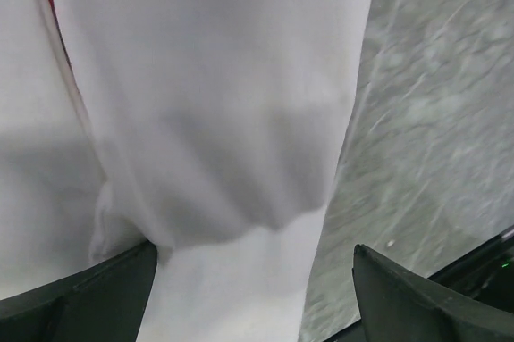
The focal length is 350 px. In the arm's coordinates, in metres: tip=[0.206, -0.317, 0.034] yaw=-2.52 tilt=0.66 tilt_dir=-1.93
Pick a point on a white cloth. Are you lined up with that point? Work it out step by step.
White cloth: at (217, 95)
Where the gripper would land, going straight down: (232, 231)
Offset right in the image ≈ -0.002 m
Offset up in the image ≈ 0.061 m
Image right, in the arm's axes = (cos(yaw), sin(yaw)) = (cos(-2.52), sin(-2.52)) = (-0.813, -0.582)
Image up, in the arm's axes = (-sin(yaw), cos(yaw)) = (0.582, -0.813)
Move = offset right × image right + offset up × image up = -0.002 × (-0.813, -0.582) + 0.061 × (0.582, -0.813) = (0.037, -0.048) m
Target = tip + move = (0.206, -0.317) + (0.037, -0.048) = (0.243, -0.365) m
Distance to move = √(0.037² + (-0.048)²) = 0.061 m
Lined up (within 0.02 m)? 0.061 ≥ 0.02, so no
